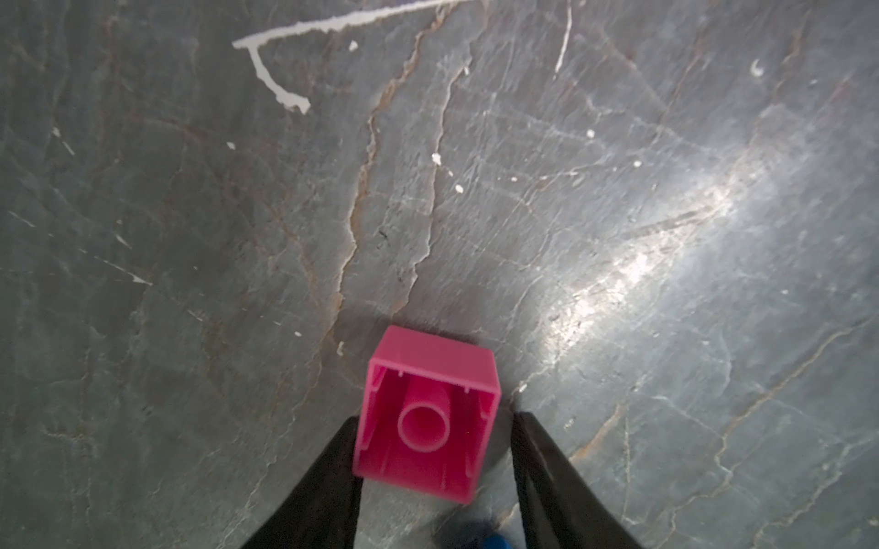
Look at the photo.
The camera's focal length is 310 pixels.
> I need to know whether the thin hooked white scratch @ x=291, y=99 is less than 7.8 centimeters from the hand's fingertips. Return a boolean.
false
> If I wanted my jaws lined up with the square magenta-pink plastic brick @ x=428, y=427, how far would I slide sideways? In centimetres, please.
left by 0.3
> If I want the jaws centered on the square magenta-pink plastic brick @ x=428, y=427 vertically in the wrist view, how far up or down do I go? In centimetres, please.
up by 1.4
